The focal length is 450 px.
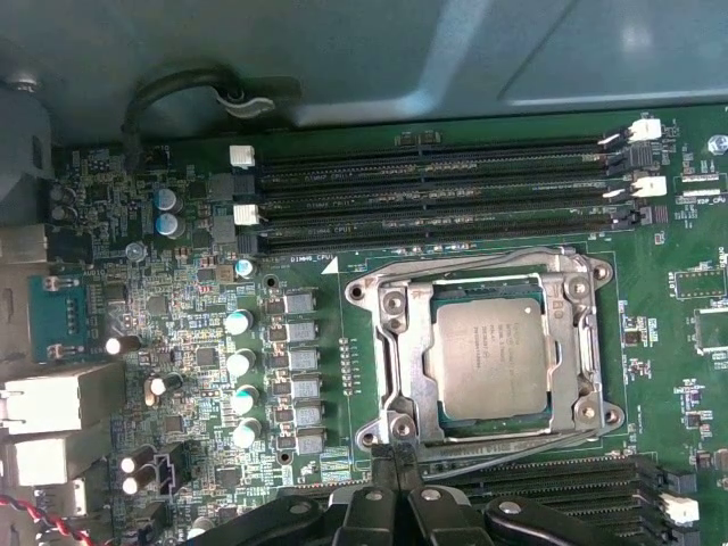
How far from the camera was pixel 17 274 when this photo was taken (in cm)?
15.1

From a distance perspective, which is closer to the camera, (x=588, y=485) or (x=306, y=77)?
(x=306, y=77)

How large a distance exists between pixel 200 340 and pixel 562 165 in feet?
0.500

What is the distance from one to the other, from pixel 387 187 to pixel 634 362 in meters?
0.117

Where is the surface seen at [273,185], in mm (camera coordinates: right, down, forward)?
(-34, -34, 167)

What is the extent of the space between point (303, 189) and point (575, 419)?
133mm

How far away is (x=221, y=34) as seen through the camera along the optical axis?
11.4 cm

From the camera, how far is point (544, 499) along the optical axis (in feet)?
0.551

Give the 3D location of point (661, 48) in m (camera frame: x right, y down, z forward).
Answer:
(0.088, -0.068, 0.132)

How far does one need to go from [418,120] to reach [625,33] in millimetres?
73

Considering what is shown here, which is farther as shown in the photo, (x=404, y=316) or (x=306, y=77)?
(x=404, y=316)

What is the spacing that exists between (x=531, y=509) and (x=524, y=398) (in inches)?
2.65

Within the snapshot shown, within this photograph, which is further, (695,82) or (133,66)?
(695,82)

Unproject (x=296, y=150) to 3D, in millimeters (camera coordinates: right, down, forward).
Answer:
(-26, -49, 171)

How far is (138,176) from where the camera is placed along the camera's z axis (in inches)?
6.67

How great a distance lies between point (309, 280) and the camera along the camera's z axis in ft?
0.559

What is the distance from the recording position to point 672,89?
165 millimetres

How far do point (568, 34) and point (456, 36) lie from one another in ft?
0.099

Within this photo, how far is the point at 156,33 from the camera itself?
0.110 metres

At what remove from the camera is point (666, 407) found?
174 mm

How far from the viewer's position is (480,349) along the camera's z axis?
0.537 feet
